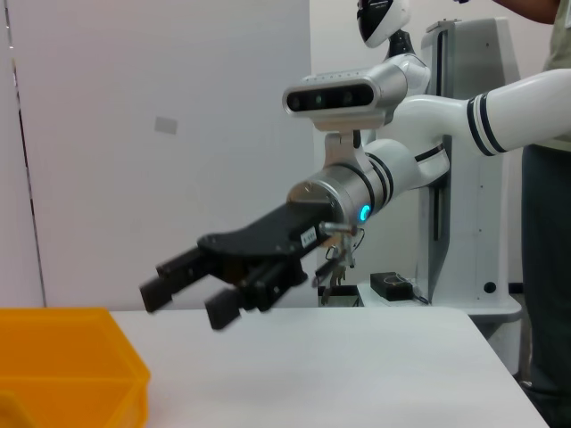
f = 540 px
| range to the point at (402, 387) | 54.7 cm |
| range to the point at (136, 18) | 72.5 cm |
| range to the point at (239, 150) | 75.5 cm |
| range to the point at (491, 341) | 200.4 cm |
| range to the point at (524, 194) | 147.4 cm |
